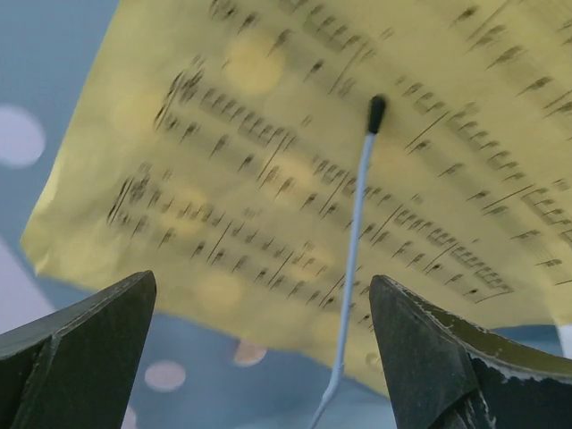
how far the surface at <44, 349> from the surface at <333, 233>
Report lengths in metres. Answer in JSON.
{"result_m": 0.121}

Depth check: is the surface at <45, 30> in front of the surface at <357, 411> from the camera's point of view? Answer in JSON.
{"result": true}

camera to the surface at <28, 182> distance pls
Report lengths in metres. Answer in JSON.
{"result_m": 0.141}

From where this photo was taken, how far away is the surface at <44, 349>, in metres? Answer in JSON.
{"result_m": 0.077}

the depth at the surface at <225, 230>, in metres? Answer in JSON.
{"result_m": 0.165}

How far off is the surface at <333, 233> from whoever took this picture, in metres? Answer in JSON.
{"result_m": 0.173}

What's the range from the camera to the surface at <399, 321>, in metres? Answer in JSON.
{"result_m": 0.111}

